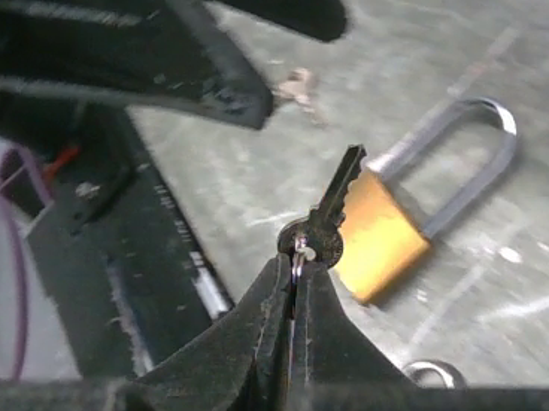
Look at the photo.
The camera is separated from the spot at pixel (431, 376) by 29.4 centimetres.
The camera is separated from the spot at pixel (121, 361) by 41.4 centimetres.
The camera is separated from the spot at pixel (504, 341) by 27.8 centimetres.
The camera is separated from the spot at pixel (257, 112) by 17.3 centimetres.
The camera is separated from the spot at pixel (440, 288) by 30.3 centimetres.
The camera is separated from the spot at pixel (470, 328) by 28.8 centimetres.
